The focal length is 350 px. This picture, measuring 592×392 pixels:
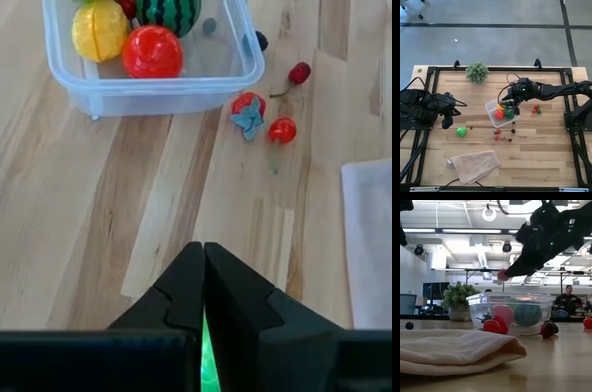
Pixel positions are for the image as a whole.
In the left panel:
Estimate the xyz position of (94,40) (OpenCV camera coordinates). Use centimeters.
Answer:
(-8.9, -13.5, 30.2)

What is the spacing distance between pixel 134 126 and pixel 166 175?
0.173 ft

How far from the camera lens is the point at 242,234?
303mm

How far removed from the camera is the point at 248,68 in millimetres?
288

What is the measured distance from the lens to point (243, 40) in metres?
0.30

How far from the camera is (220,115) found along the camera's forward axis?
0.34 m

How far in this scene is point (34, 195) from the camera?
0.27 meters

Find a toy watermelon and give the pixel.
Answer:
(169, 12)

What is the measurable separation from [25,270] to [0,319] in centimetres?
3.6

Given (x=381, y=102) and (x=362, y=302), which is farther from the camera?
(x=381, y=102)

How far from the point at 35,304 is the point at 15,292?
1.6cm

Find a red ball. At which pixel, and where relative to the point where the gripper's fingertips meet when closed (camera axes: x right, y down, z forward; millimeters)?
[154, 50], offset (-41, -145, 192)

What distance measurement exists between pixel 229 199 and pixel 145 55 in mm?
144

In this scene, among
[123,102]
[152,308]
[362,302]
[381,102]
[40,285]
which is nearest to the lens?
[152,308]

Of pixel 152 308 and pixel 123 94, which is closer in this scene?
pixel 152 308

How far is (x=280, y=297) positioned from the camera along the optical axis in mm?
71

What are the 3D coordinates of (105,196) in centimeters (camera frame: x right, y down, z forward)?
(-7.4, 0.0, 28.2)

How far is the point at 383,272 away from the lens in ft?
1.06

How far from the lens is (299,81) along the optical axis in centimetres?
37.5
